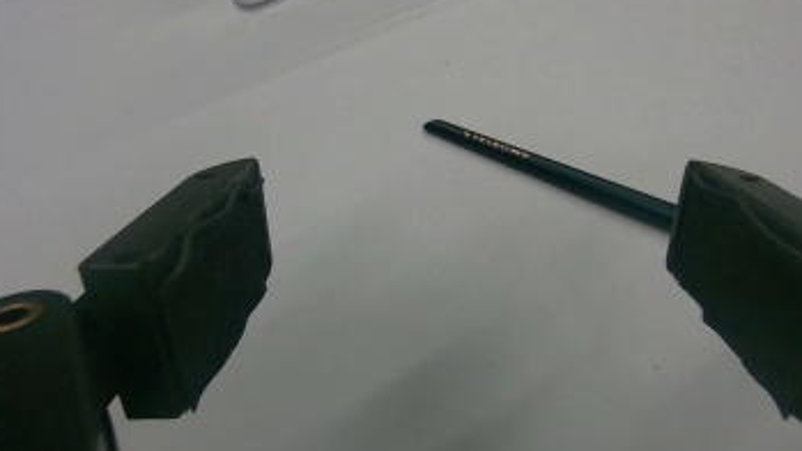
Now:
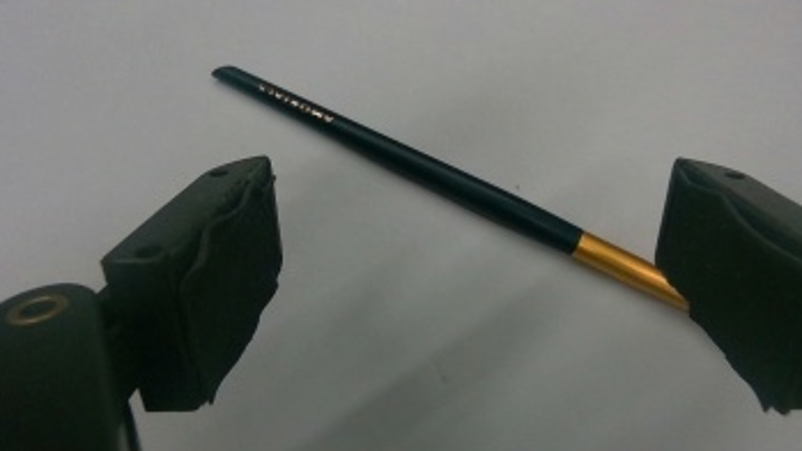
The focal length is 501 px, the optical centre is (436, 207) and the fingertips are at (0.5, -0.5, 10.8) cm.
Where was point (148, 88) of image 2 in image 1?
[372, 138]
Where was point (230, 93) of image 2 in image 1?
[436, 140]
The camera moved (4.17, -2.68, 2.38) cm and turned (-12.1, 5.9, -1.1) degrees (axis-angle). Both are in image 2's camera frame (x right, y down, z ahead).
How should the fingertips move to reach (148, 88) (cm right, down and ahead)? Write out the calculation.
Same point in image 1: (372, 138)
Lens distortion: small
With the camera's turn undone = (372, 138) rotated by (12.1, -5.9, 1.1) degrees = (316, 21)
Disparity in x = 316 - 148 = 168 px
Pixels from centre = 316 - 436 = -120 px
Depth = (focal length × move right - pixels from centre × move ahead) / disparity = (501 × 4.17 - (-120) × 2.38) / 168 = (2089.17 - (-285.6)) / 168 = 2374.77 / 168 = 14.1 cm
Right of the camera = (x - centre x) × depth / focal length = (148 - 436) × 14.1 / 501 = -8.1 cm
Down from the camera = (y - centre y) × depth / focal length = (88 - 207) × 14.1 / 501 = -3.3 cm
From the fingertips = (right, down, depth) - fingertips = (-8.1, -3.3, 14.1) - (0.5, -0.5, 10.8) = (-8.6, -2.8, 3.3) cm
If I closed now, would that point be between the fingertips? no
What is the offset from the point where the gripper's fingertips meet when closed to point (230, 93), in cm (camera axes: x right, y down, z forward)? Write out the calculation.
Same point in image 1: (436, 140)
Lens distortion: small
With the camera's turn undone = (436, 140) rotated by (12.1, -5.9, 1.1) degrees = (385, 26)
Disparity in x = 385 - 230 = 155 px
Pixels from centre = 385 - 436 = -51 px
Depth = (focal length × move right - pixels from centre × move ahead) / disparity = (501 × 4.17 - (-51) × 2.38) / 155 = (2089.17 - (-121.38)) / 155 = 2210.55 / 155 = 14.3 cm
Right of the camera = (x - centre x) × depth / focal length = (230 - 436) × 14.3 / 501 = -5.9 cm
Down from the camera = (y - centre y) × depth / focal length = (93 - 207) × 14.3 / 501 = -3.3 cm
From the fingertips = (right, down, depth) - fingertips = (-5.9, -3.3, 14.3) - (0.5, -0.5, 10.8) = (-6.4, -2.8, 3.5) cm
If I closed now, would that point be between the fingertips? no
